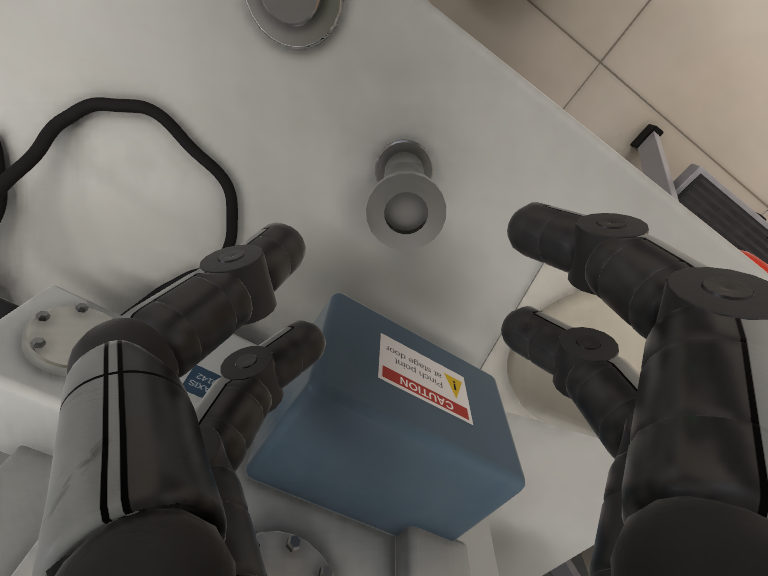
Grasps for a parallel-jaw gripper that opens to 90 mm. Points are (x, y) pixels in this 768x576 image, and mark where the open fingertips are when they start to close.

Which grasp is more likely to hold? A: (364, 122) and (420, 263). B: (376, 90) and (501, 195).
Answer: A

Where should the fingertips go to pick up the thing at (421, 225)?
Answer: [[351, 199], [460, 191]]

